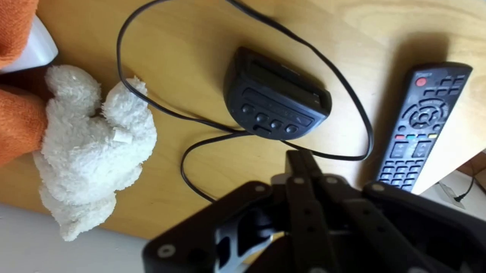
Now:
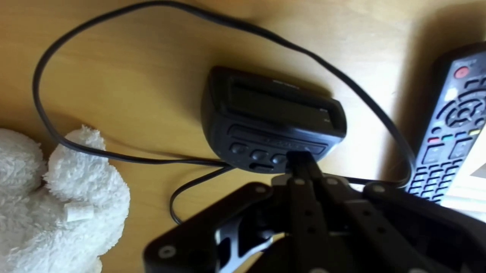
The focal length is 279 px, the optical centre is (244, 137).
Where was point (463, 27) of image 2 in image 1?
[428, 50]
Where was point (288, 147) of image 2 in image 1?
[284, 115]
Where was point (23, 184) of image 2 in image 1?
[86, 108]
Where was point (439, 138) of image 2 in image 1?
[404, 136]
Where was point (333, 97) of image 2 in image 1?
[325, 88]
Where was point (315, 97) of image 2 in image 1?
[311, 84]
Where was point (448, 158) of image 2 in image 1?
[412, 157]
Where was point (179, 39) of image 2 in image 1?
[219, 22]
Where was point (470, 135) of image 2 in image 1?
[429, 138]
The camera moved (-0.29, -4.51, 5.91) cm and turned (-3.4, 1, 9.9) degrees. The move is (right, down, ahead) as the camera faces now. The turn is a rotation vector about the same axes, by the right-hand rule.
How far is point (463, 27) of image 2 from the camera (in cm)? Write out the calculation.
Same point in image 1: (428, 50)
Lens distortion: small
With the camera's turn undone = (428, 50) rotated by (3.4, -1, -9.9) degrees = (406, 2)
Shift in x = 406 - 463 = -57 px
Pixels from centre = 406 - 244 = 162 px
Depth = (focal length × move right - pixels from centre × move ahead) / shift = (279 × (-0.29) - 162 × 5.91) / (-57) = (-80.91 - 957.42) / (-57) = -1038.33 / (-57) = 18.2 cm
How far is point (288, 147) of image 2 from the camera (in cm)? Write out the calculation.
Same point in image 1: (284, 115)
Lens distortion: small
With the camera's turn undone = (284, 115) rotated by (3.4, -1, -9.9) degrees = (274, 92)
Shift in y = 92 - 147 = -55 px
Pixels from centre = 92 - 137 = -45 px
Depth = (focal length × move down - pixels from centre × move ahead) / shift = (279 × (-4.51) - (-45) × 5.91) / (-55) = (-1258.29 - (-265.95)) / (-55) = -992.34 / (-55) = 18.0 cm
